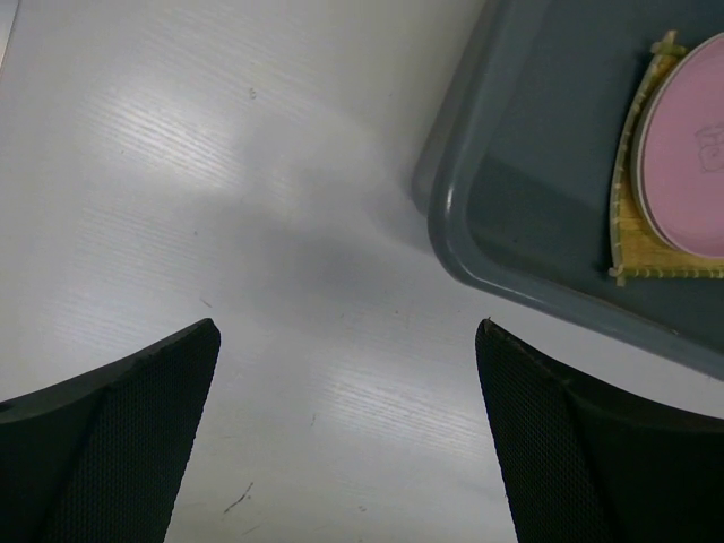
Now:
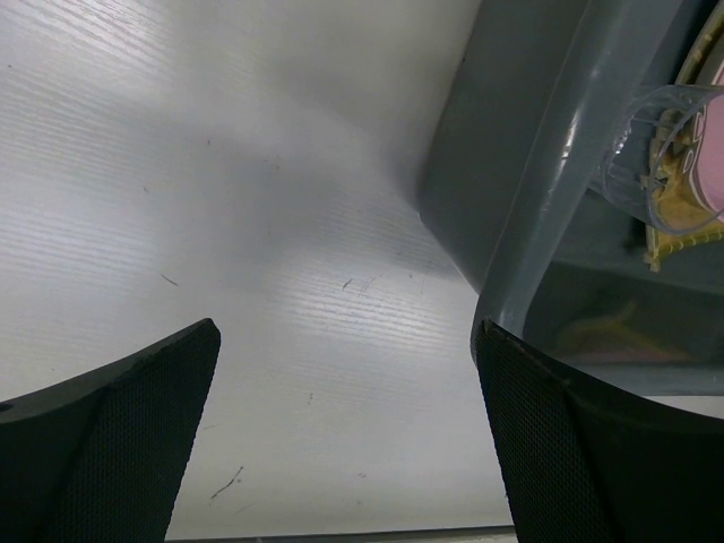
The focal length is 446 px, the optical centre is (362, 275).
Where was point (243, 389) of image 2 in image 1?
[257, 404]
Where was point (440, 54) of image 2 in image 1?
[406, 143]
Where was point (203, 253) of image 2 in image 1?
[231, 283]
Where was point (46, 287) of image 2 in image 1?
[119, 303]
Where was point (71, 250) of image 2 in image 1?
[140, 275]
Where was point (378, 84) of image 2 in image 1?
[361, 163]
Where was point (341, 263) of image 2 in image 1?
[337, 297]
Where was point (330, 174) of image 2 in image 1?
[328, 227]
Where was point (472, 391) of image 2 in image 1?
[463, 429]
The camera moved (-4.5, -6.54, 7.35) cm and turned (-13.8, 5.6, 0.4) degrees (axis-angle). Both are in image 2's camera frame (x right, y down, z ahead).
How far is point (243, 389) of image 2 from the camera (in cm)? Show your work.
In image 1: (257, 404)
Lens distortion: small
Without the rotation = (257, 404) rotated by (13.8, -5.6, -0.4) degrees = (215, 296)
Shift in y = 296 - 389 = -93 px
Pixels from centre = 296 - 275 = 21 px
Depth = (focal length × move down - pixels from centre × move ahead) / shift = (446 × (-6.54) - 21 × 7.35) / (-93) = (-2916.84 - 154.35) / (-93) = -3071.19 / (-93) = 33.0 cm
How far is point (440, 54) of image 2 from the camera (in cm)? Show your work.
In image 1: (406, 143)
Lens distortion: small
Without the rotation = (406, 143) rotated by (13.8, -5.6, -0.4) degrees = (363, 15)
Shift in x = 363 - 440 = -77 px
Pixels from centre = 363 - 362 = 1 px
Depth = (focal length × move right - pixels from centre × move ahead) / shift = (446 × (-4.5) - 1 × 7.35) / (-77) = (-2007 - 7.35) / (-77) = -2014.35 / (-77) = 26.2 cm
